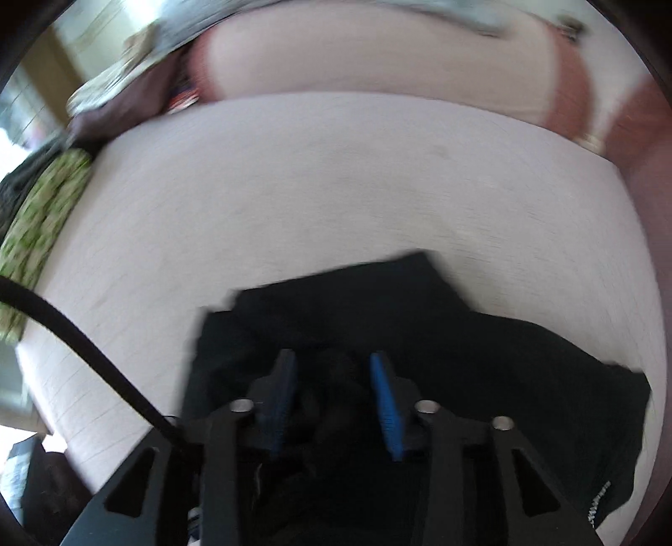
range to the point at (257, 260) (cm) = 21.7
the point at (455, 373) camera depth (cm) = 14.1
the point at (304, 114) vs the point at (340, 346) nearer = point at (340, 346)
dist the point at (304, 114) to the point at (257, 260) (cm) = 23.5
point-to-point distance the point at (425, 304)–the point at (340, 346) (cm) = 6.0
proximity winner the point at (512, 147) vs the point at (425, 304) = point at (425, 304)
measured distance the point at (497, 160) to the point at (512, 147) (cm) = 5.1
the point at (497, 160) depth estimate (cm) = 22.4
